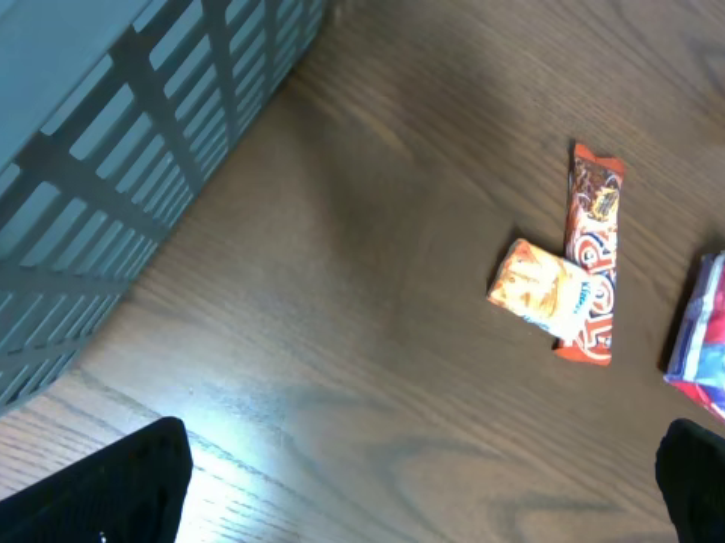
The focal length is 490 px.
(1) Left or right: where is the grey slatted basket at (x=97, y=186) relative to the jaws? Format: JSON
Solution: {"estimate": "left"}
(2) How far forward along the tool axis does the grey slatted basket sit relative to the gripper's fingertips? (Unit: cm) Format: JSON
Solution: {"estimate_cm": 10.6}
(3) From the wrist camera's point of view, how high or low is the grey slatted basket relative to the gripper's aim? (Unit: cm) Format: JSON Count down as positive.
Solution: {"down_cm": -2.2}
